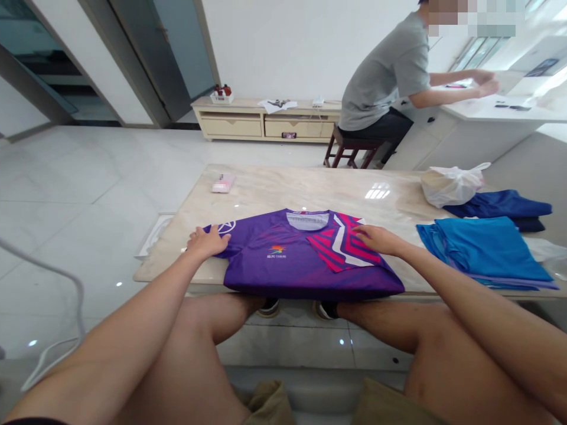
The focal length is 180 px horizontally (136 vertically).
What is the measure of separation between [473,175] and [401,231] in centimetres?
37.4

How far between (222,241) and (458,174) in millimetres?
836

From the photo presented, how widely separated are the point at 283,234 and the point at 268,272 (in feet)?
0.530

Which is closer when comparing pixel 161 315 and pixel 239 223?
pixel 161 315

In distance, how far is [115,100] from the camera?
6.342 feet

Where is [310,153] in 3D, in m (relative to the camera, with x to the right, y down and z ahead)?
(0.270, -0.819, 1.921)

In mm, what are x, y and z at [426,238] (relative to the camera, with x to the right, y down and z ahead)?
(464, 111, 604)

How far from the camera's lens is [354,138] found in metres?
1.176

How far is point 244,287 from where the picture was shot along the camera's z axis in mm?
481

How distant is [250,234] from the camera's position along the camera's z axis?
0.582 metres

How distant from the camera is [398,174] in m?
0.914

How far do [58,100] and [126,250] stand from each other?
3.202 metres

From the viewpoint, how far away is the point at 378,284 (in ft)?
1.574

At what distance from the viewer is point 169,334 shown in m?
0.244

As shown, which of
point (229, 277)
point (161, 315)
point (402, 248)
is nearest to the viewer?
point (161, 315)

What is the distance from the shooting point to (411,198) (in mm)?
751

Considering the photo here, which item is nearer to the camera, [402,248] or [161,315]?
[161,315]

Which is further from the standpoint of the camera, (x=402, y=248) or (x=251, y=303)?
(x=251, y=303)

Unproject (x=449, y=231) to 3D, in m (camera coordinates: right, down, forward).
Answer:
(0.510, 0.077, 0.575)

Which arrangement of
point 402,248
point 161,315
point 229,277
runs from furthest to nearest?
point 229,277 → point 402,248 → point 161,315

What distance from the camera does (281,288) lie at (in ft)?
1.619

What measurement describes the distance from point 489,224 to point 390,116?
0.934m

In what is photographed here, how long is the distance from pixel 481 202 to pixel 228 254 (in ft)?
2.953
